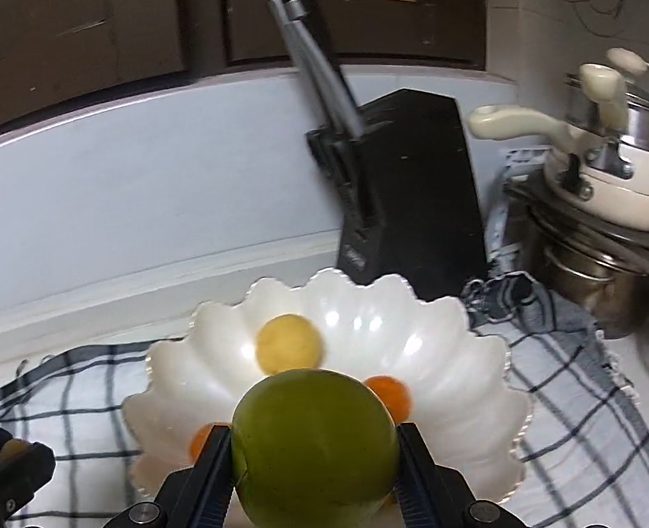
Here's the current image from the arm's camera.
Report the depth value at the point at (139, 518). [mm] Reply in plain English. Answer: 62 millimetres.
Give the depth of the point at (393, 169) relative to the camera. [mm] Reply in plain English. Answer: Roughly 342 millimetres from the viewpoint.
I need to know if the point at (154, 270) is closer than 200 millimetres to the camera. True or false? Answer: False
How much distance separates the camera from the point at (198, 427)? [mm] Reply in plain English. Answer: 295 millimetres from the camera.
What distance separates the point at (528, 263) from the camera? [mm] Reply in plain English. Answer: It's 455 millimetres away.
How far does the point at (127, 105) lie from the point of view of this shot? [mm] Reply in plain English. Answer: The depth is 350 millimetres.
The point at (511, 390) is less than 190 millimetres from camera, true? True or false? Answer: False
